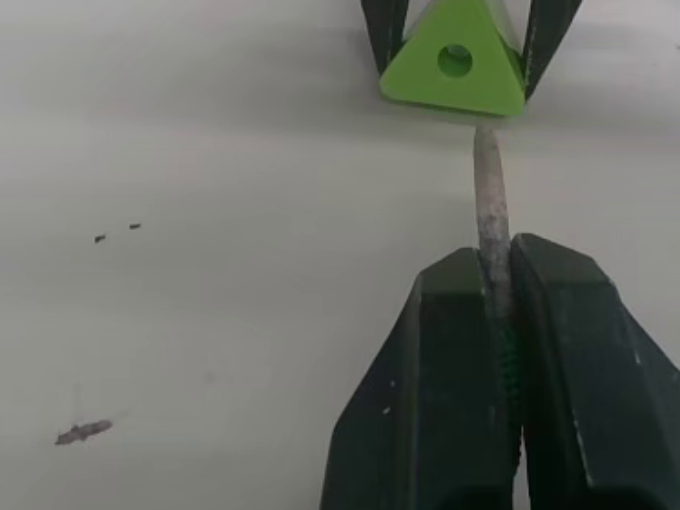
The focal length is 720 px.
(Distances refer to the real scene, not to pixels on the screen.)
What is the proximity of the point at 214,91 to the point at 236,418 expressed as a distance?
85mm

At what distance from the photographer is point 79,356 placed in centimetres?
12.0

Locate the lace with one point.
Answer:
[489,188]

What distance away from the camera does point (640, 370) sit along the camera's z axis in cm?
6.6

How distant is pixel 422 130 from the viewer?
0.510 feet

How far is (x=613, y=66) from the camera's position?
17.3 centimetres

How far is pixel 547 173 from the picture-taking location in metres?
0.145

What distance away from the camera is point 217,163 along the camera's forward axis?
5.90 inches

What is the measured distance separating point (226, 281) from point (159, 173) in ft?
0.109

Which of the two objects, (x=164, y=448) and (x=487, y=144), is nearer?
(x=164, y=448)

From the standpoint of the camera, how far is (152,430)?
11.0 centimetres

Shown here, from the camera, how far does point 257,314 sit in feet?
0.403

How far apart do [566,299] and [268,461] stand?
0.170 feet

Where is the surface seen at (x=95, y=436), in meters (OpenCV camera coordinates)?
(-0.034, 0.026, 0.110)

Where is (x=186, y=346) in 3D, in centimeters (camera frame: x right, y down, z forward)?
(-2.4, 1.4, 12.0)

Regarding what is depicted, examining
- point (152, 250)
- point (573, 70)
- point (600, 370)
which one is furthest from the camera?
point (573, 70)

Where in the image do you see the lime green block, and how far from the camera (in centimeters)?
[456, 59], 15.6 centimeters

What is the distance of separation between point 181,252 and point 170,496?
0.045 meters

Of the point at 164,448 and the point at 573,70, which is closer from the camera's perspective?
the point at 164,448
